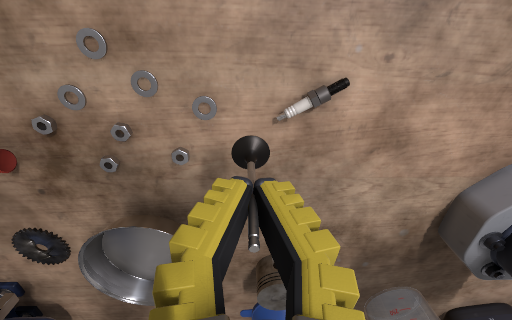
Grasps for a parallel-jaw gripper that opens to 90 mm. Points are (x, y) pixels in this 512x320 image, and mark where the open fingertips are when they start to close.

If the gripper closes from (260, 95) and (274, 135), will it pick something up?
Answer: No

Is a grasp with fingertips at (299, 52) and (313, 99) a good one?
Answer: No

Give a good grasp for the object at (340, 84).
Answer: [[303, 79], [316, 116]]

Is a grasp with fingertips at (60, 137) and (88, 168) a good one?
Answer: No

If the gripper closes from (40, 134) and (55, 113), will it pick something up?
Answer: Yes

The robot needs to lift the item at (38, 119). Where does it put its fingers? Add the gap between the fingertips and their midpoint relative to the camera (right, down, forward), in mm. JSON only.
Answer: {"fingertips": [[29, 105], [63, 140]], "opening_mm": 40, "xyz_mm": [-207, -36, 236]}

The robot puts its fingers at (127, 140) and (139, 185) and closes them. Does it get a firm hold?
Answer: No

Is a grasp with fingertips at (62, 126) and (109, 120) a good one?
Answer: No

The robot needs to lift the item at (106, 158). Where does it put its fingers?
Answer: [[94, 149], [128, 173]]

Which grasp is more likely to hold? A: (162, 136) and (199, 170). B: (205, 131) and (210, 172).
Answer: A

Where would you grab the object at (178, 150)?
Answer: [[163, 146], [199, 162]]

